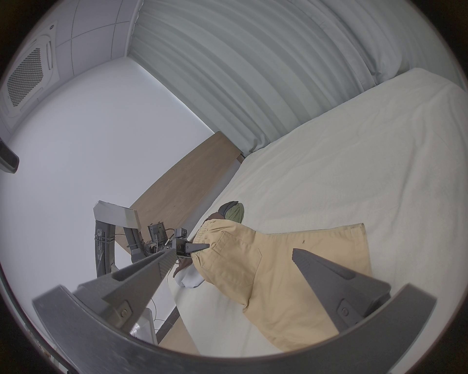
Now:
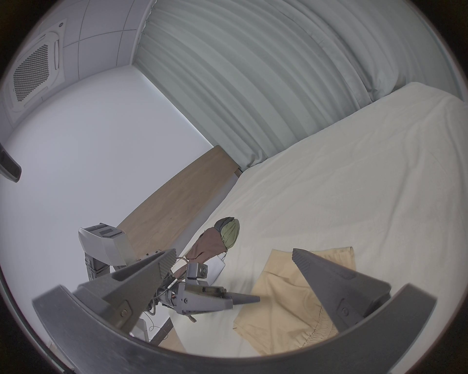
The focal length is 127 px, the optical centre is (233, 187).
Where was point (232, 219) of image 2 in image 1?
[236, 203]
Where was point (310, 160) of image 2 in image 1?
[315, 142]
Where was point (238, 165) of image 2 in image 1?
[240, 151]
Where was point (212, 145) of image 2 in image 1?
[213, 131]
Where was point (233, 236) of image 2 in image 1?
[238, 219]
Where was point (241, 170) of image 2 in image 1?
[244, 156]
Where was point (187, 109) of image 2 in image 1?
[186, 96]
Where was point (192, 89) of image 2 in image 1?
[190, 75]
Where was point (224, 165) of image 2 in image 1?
[226, 151]
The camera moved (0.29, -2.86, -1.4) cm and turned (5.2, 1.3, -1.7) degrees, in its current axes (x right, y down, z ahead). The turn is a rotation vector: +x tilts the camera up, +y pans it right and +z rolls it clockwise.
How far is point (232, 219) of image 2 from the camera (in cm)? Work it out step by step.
Match in image 1: (236, 203)
Lens distortion: small
Without the rotation = (236, 203) rotated by (-5.2, -1.3, 1.7) degrees = (232, 215)
Parallax in y = 215 - 219 = -4 px, too small to triangulate
Estimated depth ≈ 69.5 cm
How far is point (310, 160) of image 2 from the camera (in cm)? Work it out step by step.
Match in image 1: (315, 142)
Lens distortion: too large to triangulate
Estimated depth ≈ 63.6 cm
